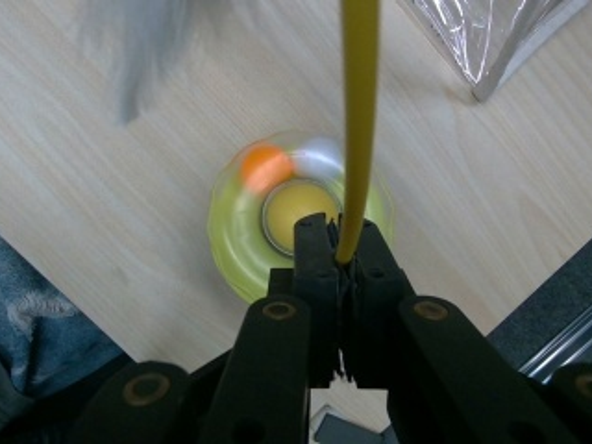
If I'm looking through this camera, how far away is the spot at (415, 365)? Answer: 6.4 cm.
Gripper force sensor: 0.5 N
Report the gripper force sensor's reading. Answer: The gripper force sensor reads 0.5 N.
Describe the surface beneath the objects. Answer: The objects are on a light surface with a wood-grain look.
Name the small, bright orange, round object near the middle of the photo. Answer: An orange ball
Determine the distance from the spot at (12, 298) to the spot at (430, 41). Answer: 30.1 cm.
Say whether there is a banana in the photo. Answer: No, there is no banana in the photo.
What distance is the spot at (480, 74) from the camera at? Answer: 25.0 cm.
